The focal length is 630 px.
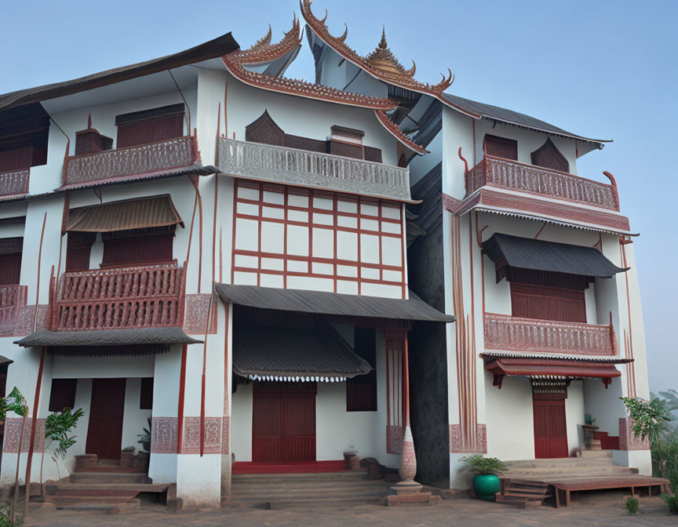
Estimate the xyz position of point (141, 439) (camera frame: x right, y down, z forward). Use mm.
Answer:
(-4311, 3848, 13656)

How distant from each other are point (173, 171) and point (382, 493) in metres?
8.44

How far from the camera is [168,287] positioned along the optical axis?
13.3m

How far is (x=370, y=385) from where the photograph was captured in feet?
52.8

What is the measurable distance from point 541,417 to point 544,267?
3.93 meters

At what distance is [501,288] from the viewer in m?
16.1

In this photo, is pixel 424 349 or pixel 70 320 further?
pixel 424 349

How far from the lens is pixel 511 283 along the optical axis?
53.5ft

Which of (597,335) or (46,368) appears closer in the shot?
(46,368)

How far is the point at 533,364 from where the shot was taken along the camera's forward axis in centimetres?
1518

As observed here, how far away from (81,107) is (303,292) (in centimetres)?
708

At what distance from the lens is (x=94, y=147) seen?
14703 mm

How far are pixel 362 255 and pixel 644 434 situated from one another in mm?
7773

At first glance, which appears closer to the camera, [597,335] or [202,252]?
[202,252]

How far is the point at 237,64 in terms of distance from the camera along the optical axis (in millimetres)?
14031

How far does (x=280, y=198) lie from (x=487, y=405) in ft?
23.4

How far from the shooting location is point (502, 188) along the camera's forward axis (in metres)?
15.5

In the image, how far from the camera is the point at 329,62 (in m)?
18.8

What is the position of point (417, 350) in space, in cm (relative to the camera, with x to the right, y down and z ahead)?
(204, 227, 1620)

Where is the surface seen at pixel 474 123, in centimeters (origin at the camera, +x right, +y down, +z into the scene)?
(362, -375, 1673)

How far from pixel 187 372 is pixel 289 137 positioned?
6.23 m
